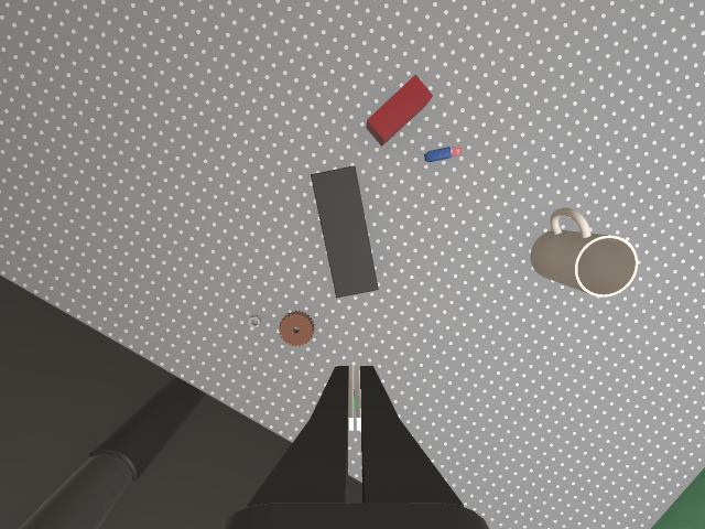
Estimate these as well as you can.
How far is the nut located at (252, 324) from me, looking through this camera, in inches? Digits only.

21.1

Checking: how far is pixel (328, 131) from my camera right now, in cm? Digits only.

49.9

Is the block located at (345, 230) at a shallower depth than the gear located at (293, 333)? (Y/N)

Y.

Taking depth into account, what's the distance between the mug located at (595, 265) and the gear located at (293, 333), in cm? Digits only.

42.8

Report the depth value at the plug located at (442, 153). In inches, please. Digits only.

19.3

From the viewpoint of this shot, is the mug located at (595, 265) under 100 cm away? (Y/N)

Y.

